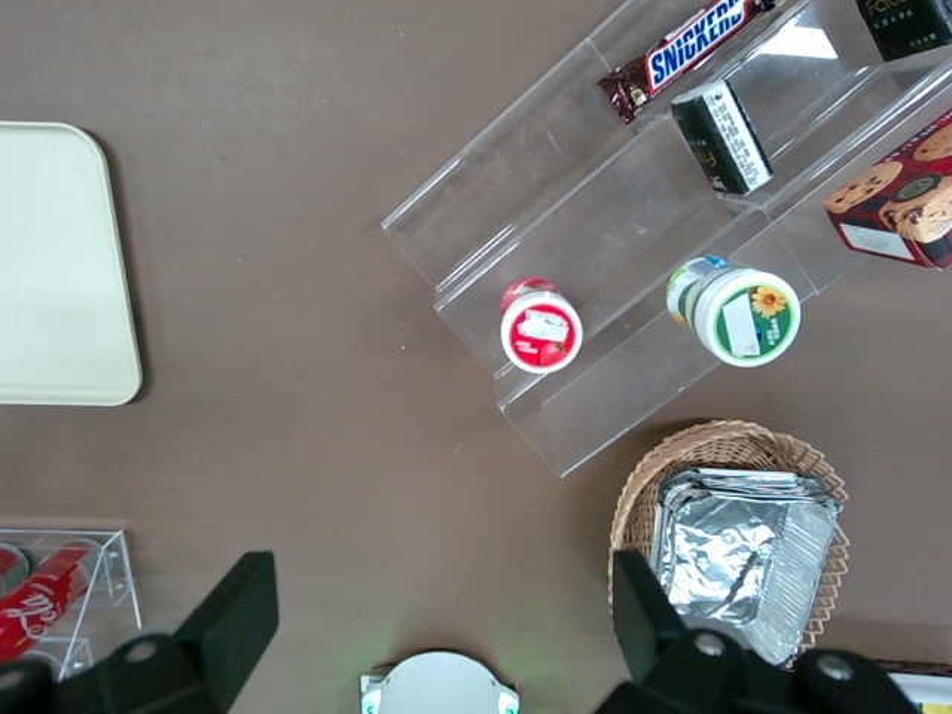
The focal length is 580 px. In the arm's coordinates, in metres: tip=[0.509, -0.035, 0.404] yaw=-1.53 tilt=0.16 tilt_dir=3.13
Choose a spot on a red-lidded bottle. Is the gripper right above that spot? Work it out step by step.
Red-lidded bottle: pixel (539, 326)
Where the gripper would land: (474, 308)
Error right in the image ≈ 0.045 m
Error up in the image ≈ 0.004 m
Image right, in the arm's axes = (cos(yaw), sin(yaw)) = (cos(-1.53), sin(-1.53)) = (0.041, -0.999)
Image up, in the arm's axes = (-sin(yaw), cos(yaw)) = (0.999, 0.041)
Move = error right × image right + error up × image up = 0.045 × (0.041, -0.999) + 0.004 × (0.999, 0.041) = (0.006, -0.045) m
Goal = tip + move = (0.509, -0.035) + (0.006, -0.045) = (0.515, -0.080) m
Length of the move = √(0.006² + (-0.045)²) = 0.045 m
Lined up (within 0.02 m)? 0.045 ≥ 0.02, so no
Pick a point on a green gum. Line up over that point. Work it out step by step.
Green gum: pixel (737, 311)
Where the gripper would land: (474, 308)
Error right in the image ≈ 0.151 m
Error up in the image ≈ 0.025 m
Image right, in the arm's axes = (cos(yaw), sin(yaw)) = (cos(-1.53), sin(-1.53)) = (0.041, -0.999)
Image up, in the arm's axes = (-sin(yaw), cos(yaw)) = (0.999, 0.041)
Move = error right × image right + error up × image up = 0.151 × (0.041, -0.999) + 0.025 × (0.999, 0.041) = (0.031, -0.150) m
Goal = tip + move = (0.509, -0.035) + (0.031, -0.150) = (0.540, -0.185) m
Length of the move = √(0.031² + (-0.150)²) = 0.153 m
Lined up already (within 0.02 m)? 0.153 ≥ 0.02, so no
